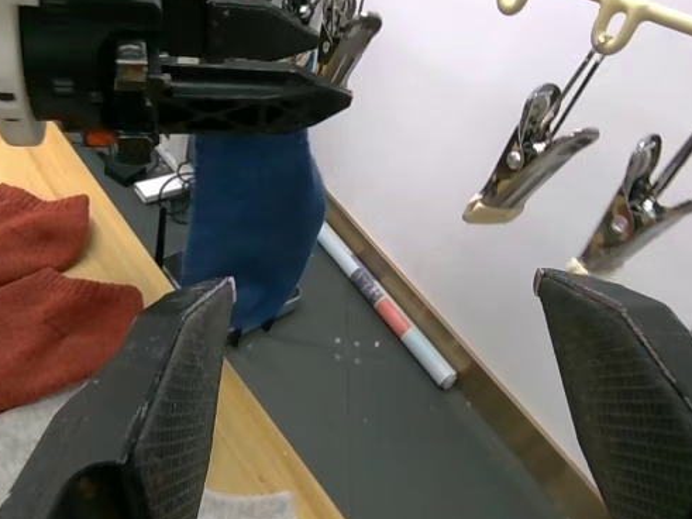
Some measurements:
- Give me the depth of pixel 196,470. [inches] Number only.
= 3.3
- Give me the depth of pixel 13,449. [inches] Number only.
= 10.9
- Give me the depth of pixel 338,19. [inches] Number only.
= 9.6
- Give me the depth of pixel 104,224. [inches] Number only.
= 15.8
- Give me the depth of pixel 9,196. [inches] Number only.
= 15.2
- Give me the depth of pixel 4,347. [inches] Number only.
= 12.1
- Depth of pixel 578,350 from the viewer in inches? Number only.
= 3.6
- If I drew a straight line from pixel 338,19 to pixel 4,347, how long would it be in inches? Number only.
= 10.0
